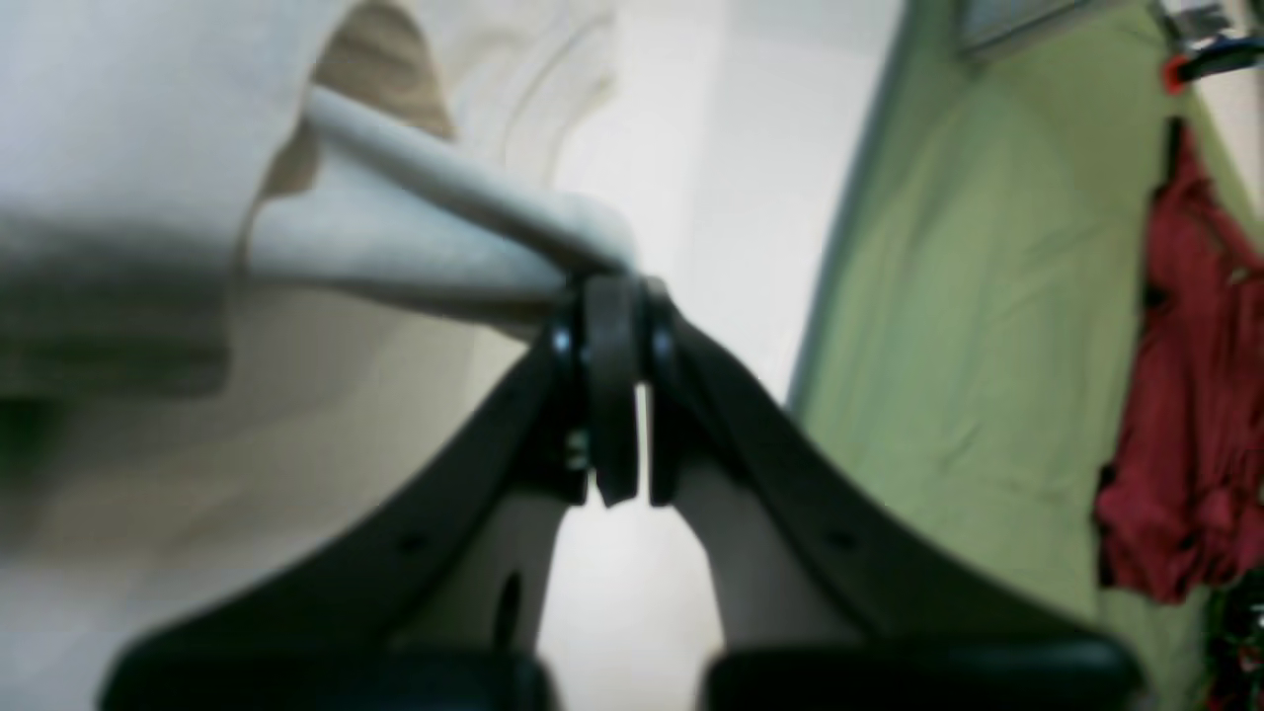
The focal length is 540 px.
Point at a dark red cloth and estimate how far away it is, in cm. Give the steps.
Location: (1185, 395)
Endpoints: (1180, 124), (1180, 601)
Size in pixels = 601 - 124 = 477 px
Actual size: about 46.0 cm
Depth = focal length * actual size / size in pixels = 540 * 46.0 / 477 = 52.1 cm
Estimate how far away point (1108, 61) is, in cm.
44.3
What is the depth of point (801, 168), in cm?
27.7
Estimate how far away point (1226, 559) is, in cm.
53.8
